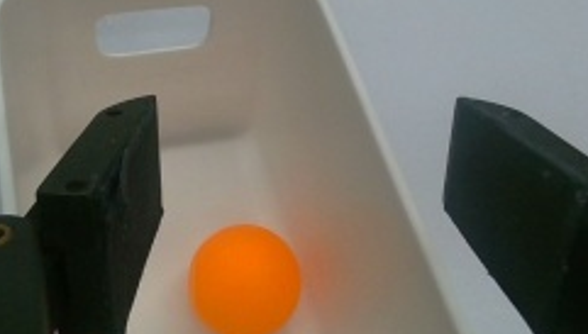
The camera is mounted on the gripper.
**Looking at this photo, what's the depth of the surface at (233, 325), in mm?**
201mm.

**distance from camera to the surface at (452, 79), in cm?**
30.0cm, roughly.

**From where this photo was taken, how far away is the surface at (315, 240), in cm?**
20.4cm, roughly.

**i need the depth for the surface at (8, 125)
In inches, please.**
I'd estimate 4.9in.

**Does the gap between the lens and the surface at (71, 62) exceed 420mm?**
no

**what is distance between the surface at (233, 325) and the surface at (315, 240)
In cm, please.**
~4.4cm

